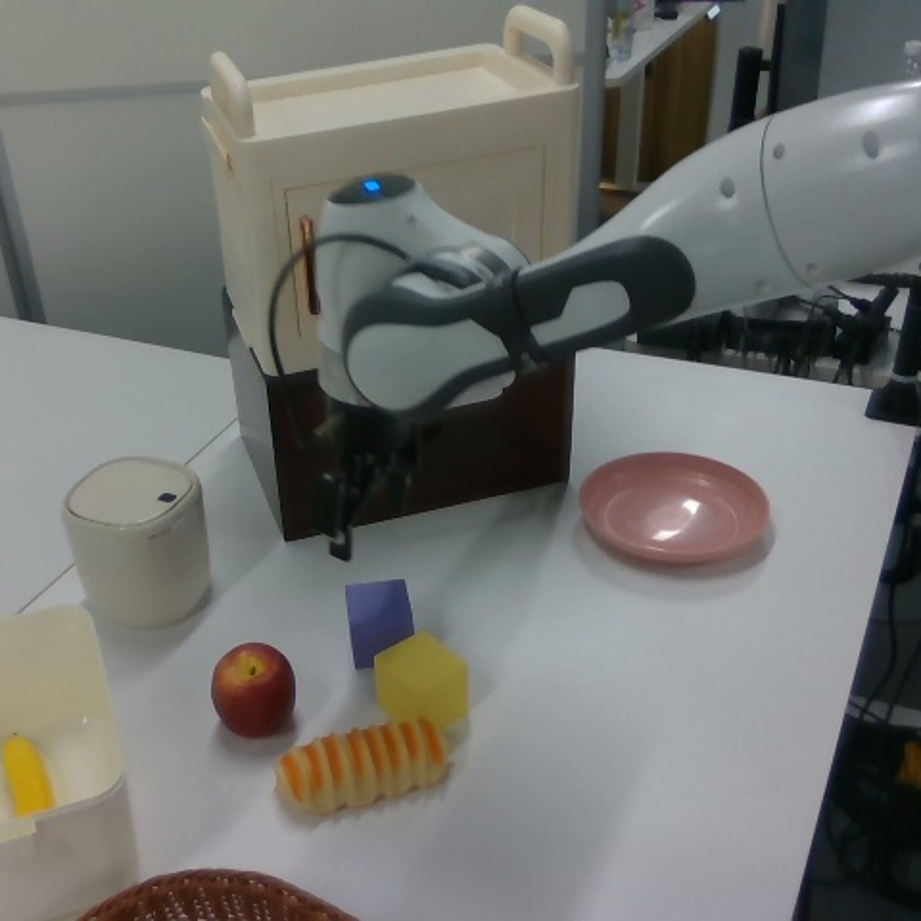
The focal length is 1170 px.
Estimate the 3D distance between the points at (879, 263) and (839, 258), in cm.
2.5
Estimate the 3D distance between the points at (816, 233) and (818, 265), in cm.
2.4
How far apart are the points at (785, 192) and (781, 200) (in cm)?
0.5
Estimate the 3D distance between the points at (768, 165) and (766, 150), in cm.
1.1
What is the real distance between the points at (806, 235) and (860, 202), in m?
0.034
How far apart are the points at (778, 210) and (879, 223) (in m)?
0.055
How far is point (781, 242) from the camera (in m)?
0.685
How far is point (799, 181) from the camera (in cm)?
66.7
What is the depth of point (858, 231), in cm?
66.1
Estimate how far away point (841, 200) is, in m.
0.656
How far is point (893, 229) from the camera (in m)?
0.653
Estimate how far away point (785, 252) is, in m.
0.688
